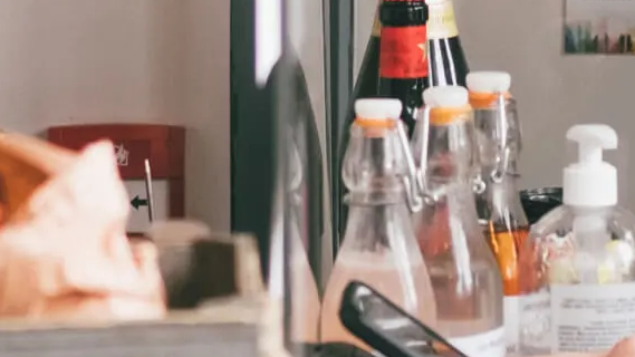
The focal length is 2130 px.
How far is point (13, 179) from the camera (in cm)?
94.4
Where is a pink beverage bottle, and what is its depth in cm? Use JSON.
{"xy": [384, 257], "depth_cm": 136.8}
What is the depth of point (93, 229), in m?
0.924
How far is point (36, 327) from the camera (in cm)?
88.4
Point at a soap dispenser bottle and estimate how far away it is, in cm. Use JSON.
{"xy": [588, 262], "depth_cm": 145.3}
